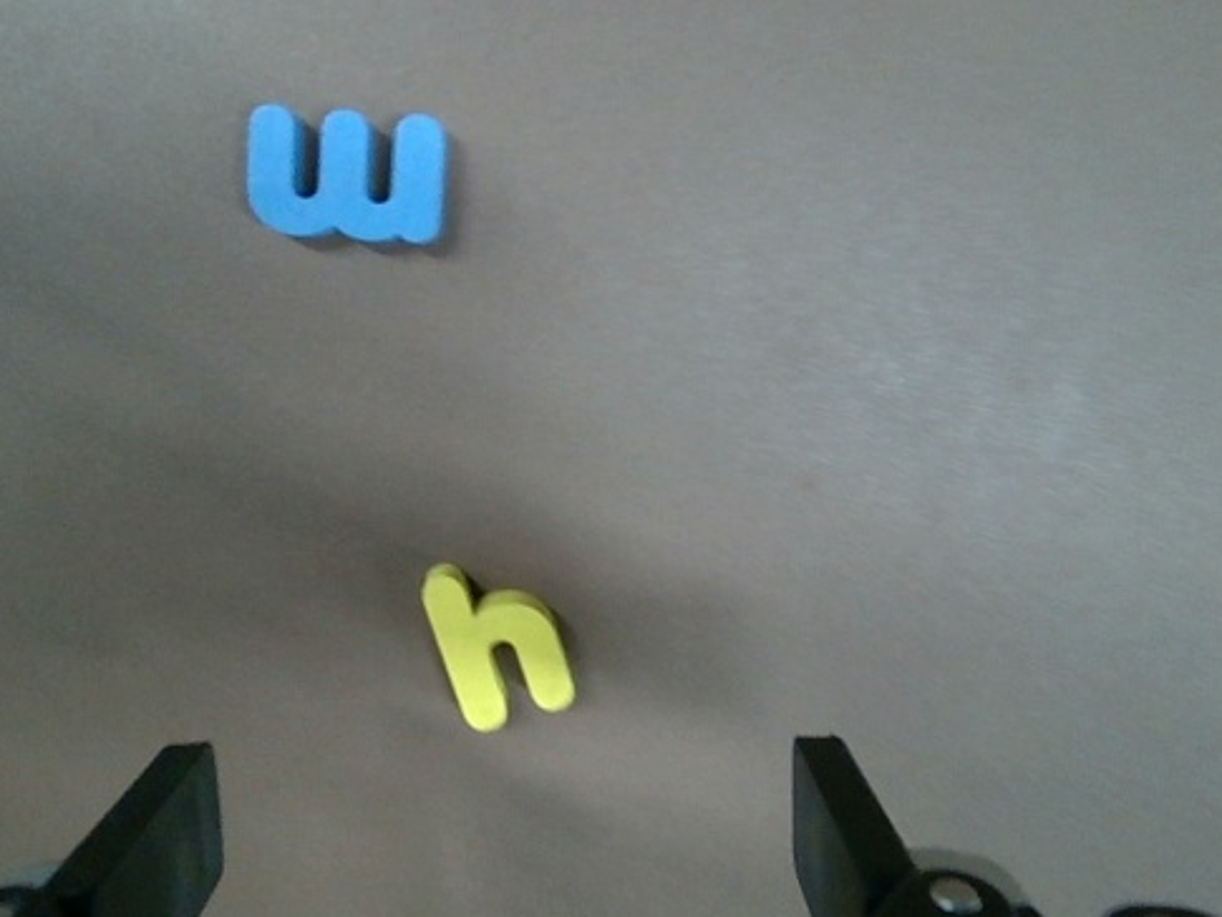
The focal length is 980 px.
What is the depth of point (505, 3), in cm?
19.0
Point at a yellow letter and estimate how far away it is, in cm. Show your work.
Position in the image: (520, 620)
Endpoints: (441, 657), (554, 619)
Size in pixels = √((554 - 441)² + (657 - 619)²) = 119 px
True size ≈ 2.4 cm
Distance from the camera = focal length · true size / size in pixels = 980 · 2.4 / 119 = 19.8 cm
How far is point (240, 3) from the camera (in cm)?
18.8
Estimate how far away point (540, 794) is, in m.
0.21
